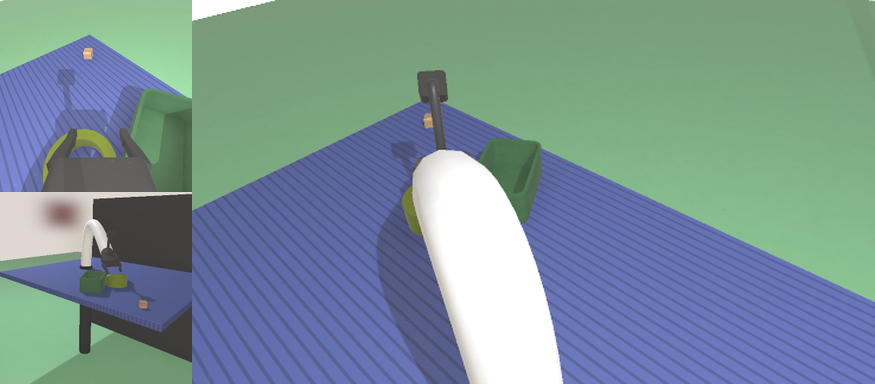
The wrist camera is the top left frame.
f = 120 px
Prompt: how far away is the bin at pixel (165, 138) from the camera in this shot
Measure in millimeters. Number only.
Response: 237

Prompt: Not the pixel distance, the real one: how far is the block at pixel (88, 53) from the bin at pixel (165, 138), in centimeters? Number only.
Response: 31

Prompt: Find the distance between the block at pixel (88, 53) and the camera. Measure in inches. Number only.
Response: 15

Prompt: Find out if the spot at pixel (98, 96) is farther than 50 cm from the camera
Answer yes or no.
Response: No

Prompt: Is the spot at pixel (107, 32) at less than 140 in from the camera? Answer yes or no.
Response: Yes

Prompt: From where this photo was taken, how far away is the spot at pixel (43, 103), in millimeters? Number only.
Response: 307

